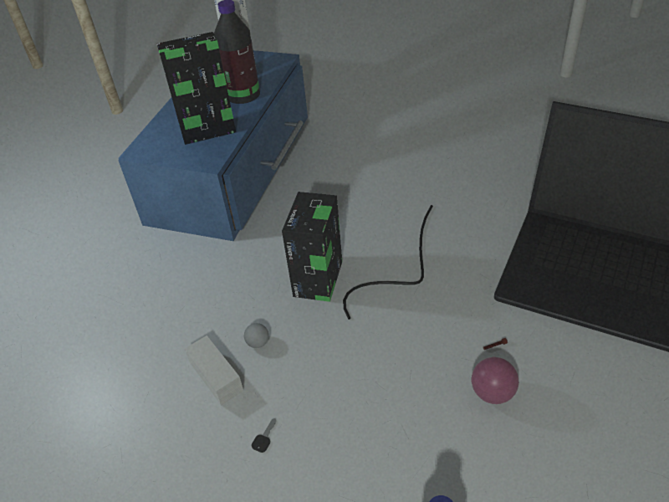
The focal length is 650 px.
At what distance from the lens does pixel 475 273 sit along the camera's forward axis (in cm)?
113.1

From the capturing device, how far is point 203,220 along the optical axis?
1.214 metres

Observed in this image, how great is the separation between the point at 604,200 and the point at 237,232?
26.33 inches

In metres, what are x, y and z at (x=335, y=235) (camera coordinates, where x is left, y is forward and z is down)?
(-0.002, 1.090, -0.026)

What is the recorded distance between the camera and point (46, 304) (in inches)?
45.19

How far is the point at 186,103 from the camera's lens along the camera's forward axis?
1.135 metres

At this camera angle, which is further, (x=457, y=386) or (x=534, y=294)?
(x=534, y=294)

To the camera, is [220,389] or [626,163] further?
[626,163]

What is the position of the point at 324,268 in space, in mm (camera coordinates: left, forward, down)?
(17, 1050, 29)

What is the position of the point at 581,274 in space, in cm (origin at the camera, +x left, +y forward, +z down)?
(-41.7, 109.6, 3.9)

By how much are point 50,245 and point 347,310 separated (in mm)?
606

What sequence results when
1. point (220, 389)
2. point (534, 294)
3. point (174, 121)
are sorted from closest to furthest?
point (220, 389) → point (534, 294) → point (174, 121)

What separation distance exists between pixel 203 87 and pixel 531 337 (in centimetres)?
68.9

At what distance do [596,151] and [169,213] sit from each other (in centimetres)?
77.6

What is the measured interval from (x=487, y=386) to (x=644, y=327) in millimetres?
295

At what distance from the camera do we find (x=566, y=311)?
1.043m

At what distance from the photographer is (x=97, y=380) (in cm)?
102.4

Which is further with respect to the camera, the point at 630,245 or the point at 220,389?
the point at 630,245

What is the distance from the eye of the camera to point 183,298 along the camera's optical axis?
3.726 feet

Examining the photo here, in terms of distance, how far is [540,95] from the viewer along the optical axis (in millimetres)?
1513

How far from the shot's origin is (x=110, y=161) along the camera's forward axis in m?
1.443

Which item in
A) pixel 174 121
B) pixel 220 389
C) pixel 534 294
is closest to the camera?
pixel 220 389

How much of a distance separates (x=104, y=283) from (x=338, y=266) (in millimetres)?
425
